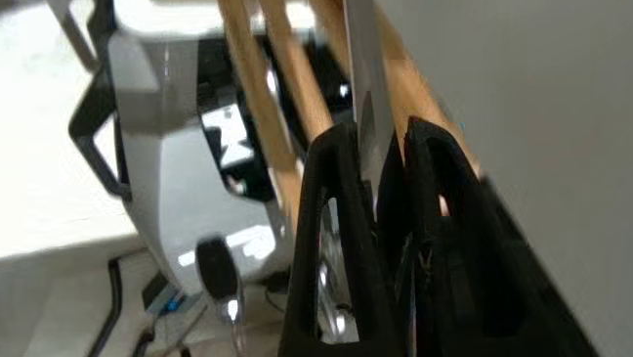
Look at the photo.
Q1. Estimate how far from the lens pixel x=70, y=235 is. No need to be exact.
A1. The depth is 1.13m.

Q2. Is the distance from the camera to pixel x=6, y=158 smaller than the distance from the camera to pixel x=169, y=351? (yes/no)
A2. Yes

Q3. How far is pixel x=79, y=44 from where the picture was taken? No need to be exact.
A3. Depth: 0.85m.

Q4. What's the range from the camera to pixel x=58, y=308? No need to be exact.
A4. Maybe 1.28m.

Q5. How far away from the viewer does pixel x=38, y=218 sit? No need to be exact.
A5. The depth is 1.07m.

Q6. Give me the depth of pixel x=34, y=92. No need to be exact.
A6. 0.88m or so.

